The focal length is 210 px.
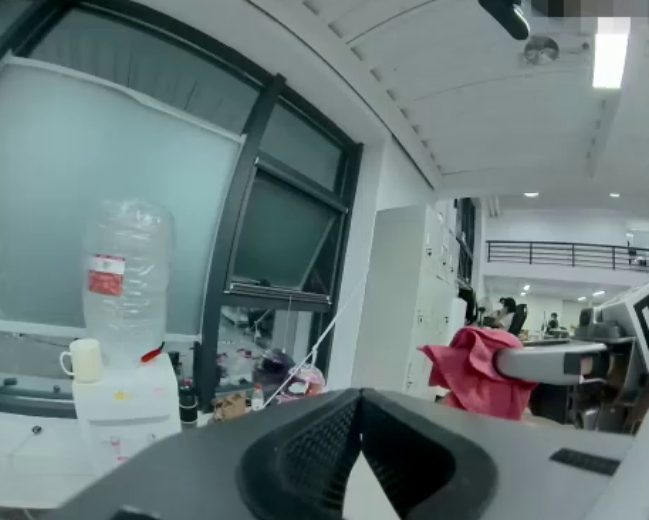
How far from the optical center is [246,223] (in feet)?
4.483

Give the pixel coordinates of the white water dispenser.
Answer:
[122, 402]

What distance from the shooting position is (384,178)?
174.8 centimetres

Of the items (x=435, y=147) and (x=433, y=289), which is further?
(x=435, y=147)

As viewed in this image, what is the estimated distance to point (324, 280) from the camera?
1.781m

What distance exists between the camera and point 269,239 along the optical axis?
58.44 inches

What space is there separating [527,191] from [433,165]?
114.7 centimetres

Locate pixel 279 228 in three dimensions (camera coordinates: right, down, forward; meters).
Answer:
(-0.325, -0.230, 1.538)

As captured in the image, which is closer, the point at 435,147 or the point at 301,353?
the point at 301,353

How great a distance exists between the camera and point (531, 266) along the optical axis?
3842 mm

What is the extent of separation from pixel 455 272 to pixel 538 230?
471.6 centimetres

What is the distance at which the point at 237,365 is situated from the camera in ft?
4.898

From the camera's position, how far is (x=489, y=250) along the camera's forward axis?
470.3 centimetres

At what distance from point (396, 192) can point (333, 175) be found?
612 millimetres

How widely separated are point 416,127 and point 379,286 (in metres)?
1.701

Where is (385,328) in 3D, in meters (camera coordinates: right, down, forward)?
(0.414, 0.471, 1.368)

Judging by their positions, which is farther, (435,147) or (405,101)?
(435,147)

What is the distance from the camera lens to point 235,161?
1260mm
